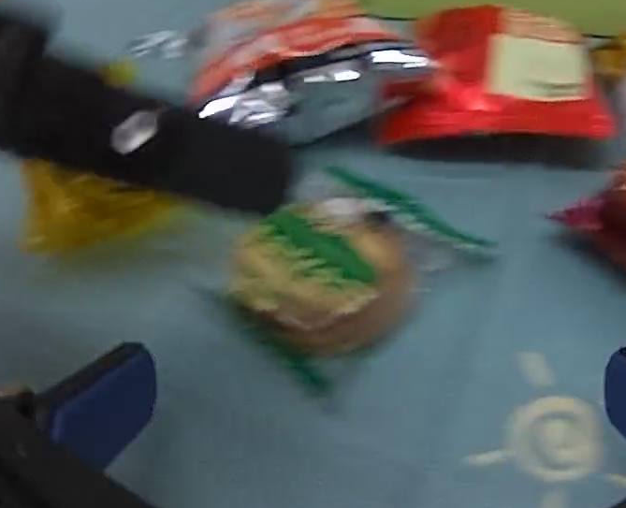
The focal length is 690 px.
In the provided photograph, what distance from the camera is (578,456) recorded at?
155 millimetres

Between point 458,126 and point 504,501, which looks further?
point 458,126

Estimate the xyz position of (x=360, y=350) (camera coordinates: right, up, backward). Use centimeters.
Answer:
(1.3, -2.7, -19.4)

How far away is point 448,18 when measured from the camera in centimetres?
27.4

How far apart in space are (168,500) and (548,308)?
0.117m

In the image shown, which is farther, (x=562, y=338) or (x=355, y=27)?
(x=355, y=27)

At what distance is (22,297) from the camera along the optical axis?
0.235 m

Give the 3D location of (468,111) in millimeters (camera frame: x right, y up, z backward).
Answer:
(55, 50, -238)

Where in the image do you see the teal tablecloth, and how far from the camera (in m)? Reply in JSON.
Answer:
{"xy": [532, 355], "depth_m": 0.181}

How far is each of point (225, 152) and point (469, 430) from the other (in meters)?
0.091

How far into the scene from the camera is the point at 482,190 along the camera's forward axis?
237mm

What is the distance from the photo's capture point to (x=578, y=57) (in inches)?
9.52

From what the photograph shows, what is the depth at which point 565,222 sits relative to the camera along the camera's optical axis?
20.3 cm

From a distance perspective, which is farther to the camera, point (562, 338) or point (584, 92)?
point (584, 92)

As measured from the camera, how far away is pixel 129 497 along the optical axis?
7.1 cm

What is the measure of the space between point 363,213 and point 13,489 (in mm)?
142

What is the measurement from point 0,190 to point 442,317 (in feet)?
0.677

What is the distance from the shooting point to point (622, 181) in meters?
0.192
